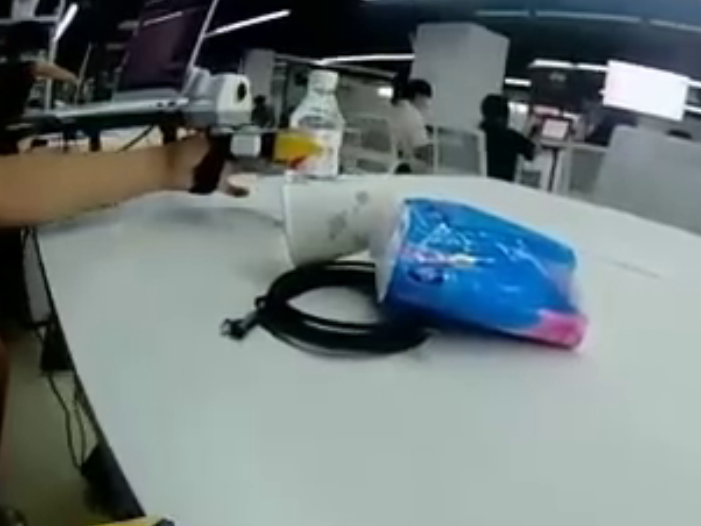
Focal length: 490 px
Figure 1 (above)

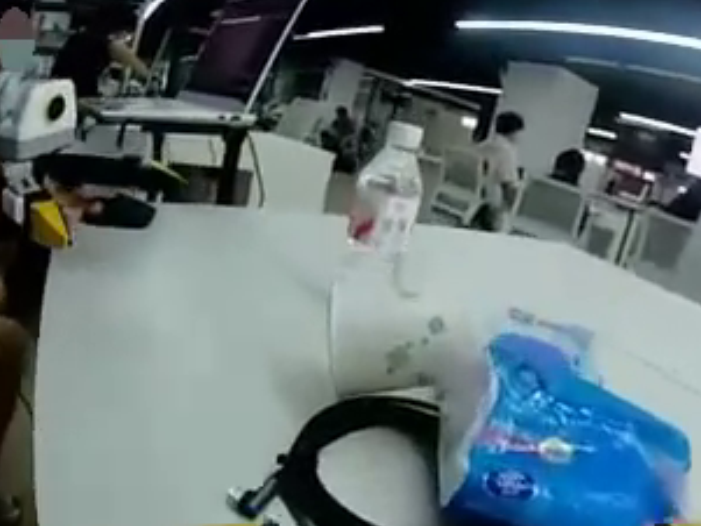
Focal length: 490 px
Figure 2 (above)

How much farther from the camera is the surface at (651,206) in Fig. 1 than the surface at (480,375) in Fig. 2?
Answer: 43.4 inches.
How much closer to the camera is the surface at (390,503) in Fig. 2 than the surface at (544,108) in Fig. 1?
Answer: 161.8 inches.
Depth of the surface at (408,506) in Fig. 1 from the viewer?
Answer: Approx. 6.6 inches.
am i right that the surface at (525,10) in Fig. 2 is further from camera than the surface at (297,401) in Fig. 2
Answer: Yes.
